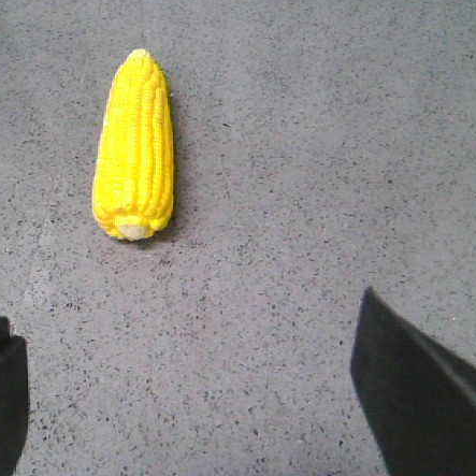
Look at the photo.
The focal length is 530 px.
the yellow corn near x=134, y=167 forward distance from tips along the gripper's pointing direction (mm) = 218
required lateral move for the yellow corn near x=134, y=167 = left
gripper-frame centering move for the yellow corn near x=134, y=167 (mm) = left by 30, down by 22
